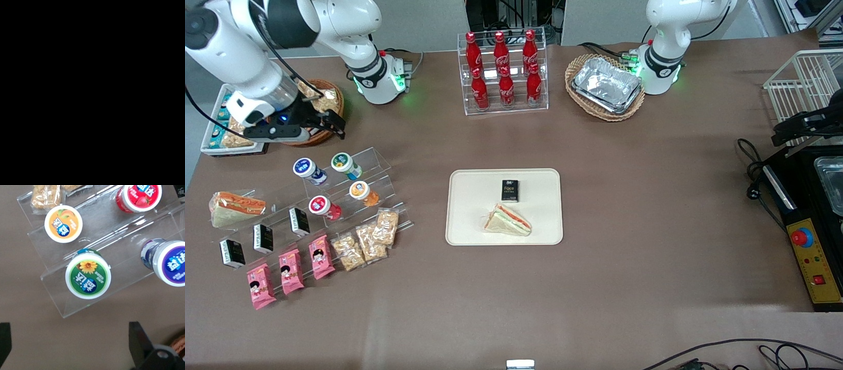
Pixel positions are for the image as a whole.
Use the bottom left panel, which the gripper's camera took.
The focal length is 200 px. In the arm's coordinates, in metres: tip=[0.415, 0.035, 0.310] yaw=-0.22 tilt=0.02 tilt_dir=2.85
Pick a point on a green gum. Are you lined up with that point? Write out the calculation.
Green gum: pixel (88, 275)
Where the gripper would land: (78, 290)
Gap right in the image: about 0.012 m
Gap up in the image: about 0.019 m
Image right, in the arm's axes = (cos(yaw), sin(yaw)) = (cos(-0.22), sin(-0.22)) = (0.976, -0.218)
Image up, in the arm's axes = (-sin(yaw), cos(yaw)) = (0.218, 0.976)
Move = gap right * image right + gap up * image up = 0.012 * (0.976, -0.218) + 0.019 * (0.218, 0.976) = (0.016, 0.016) m
Goal = tip + move = (0.415, 0.035) + (0.016, 0.016) = (0.431, 0.051) m
Distance to move = sqrt(0.016^2 + 0.016^2) = 0.023 m
Lined up (within 0.02 m)? 0.023 >= 0.02, so no
